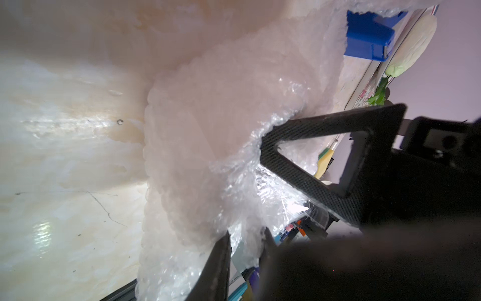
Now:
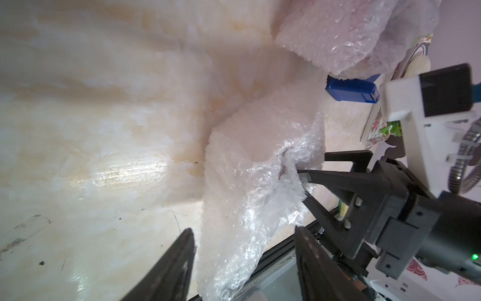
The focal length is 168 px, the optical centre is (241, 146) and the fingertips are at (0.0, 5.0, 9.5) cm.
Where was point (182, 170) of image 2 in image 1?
[91, 131]
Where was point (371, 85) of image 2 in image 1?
[389, 31]
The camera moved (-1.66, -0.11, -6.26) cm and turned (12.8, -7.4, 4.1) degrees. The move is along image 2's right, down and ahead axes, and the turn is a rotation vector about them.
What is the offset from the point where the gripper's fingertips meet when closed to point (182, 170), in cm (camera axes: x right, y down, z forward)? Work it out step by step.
Same point in image 1: (91, 131)
Lens distortion: small
With the camera's turn undone = (91, 131) rotated by (-12.8, 7.4, -4.1) degrees = (125, 178)
Parallax in x = 125 - 182 = -57 px
Pixels from centre = 125 - 241 = -116 px
Depth = (focal length × move right - pixels from centre × move ahead) / parallax = (168 × (-1.66) - (-116) × (-6.26)) / (-57) = (-278.88 - 726.16) / (-57) = -1005.04 / (-57) = 17.6 cm
Right of the camera ≈ -6.1 cm
Down from the camera ≈ 2.3 cm
From the fingertips = (right, down, depth) - fingertips = (-6.1, 2.3, 17.6) - (0.0, 5.0, 9.5) = (-6.1, -2.7, 8.1) cm
Between the fingers? no
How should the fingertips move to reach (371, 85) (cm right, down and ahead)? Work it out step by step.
Same point in image 1: (389, 31)
Lens distortion: small
With the camera's turn undone = (389, 31) rotated by (-12.8, 7.4, -4.1) degrees = (401, 59)
Parallax in x = 401 - 371 = 30 px
Pixels from centre = 401 - 241 = 160 px
Depth = (focal length × move right - pixels from centre × move ahead) / parallax = (168 × (-1.66) - 160 × (-6.26)) / 30 = (-278.88 - (-1001.6)) / 30 = 722.72 / 30 = 24.1 cm
Right of the camera ≈ 18.8 cm
Down from the camera ≈ -8.2 cm
From the fingertips = (right, down, depth) - fingertips = (18.8, -8.2, 24.1) - (0.0, 5.0, 9.5) = (18.8, -13.2, 14.6) cm
Between the fingers? no
